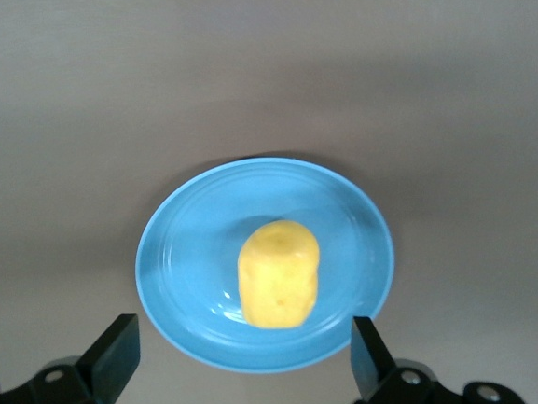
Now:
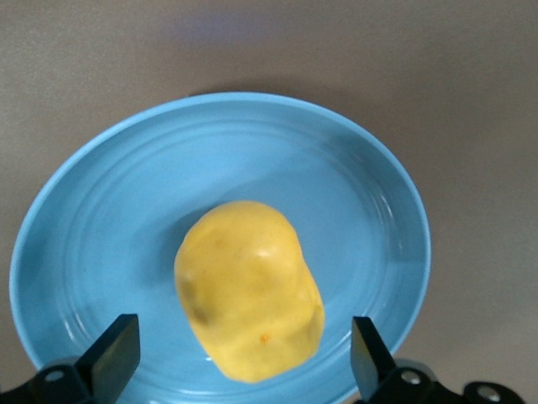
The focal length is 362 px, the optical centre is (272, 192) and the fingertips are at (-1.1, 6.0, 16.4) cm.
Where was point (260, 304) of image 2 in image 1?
[287, 283]
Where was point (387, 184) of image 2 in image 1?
[372, 227]
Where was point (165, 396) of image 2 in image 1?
[199, 328]
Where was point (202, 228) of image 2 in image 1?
[269, 229]
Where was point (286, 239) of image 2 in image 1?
[312, 250]
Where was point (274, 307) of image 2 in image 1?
[294, 286]
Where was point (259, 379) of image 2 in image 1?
[267, 327]
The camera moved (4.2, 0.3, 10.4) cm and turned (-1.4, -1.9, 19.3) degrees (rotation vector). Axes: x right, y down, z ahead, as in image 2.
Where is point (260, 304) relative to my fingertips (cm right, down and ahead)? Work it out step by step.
Same point in image 1: (287, 283)
Lens distortion: small
Corrected for the turn = (287, 283) rotated by (1.4, 1.9, -19.3) degrees = (326, 262)
Disparity in x = 326 − 260 = 66 px
Pixels from centre = 326 − 272 = 54 px
Depth = (focal length × move right − pixels from centre × move ahead) ÷ disparity = (362 × 4.2 − 54 × 10.4) ÷ 66 = (1520.4 − 561.6) ÷ 66 = 958.8 ÷ 66 = 14.5 cm
Right of the camera = (x − centre x) × depth ÷ focal length = (260 − 272) × 14.5 ÷ 362 = -0.5 cm
Down from the camera = (y − centre y) × depth ÷ focal length = (304 − 192) × 14.5 ÷ 362 = 4.5 cm
From the fingertips = (right, down, depth) − fingertips = (-0.5, 4.5, 14.5) − (-1.1, 6.0, 16.4) = (0.6, -1.5, -1.9) cm
Between the fingers? maybe
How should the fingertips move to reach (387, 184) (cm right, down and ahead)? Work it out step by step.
Same point in image 1: (372, 227)
Lens distortion: small
Corrected for the turn = (372, 227) rotated by (1.4, 1.9, -19.3) degrees = (389, 181)
Disparity in y = 181 − 184 = -3 px, too small to triangulate
Estimated depth ≈ 17.9 cm
Right of the camera = (x − centre x) × depth ÷ focal length = (387 − 272) × 17.9 ÷ 362 = 5.7 cm
Down from the camera = (y − centre y) × depth ÷ focal length = (184 − 192) × 17.9 ÷ 362 = -0.4 cm
From the fingertips = (right, down, depth) − fingertips = (5.7, -0.4, 17.9) − (-1.1, 6.0, 16.4) = (6.8, -6.4, 1.5) cm
Between the fingers? no
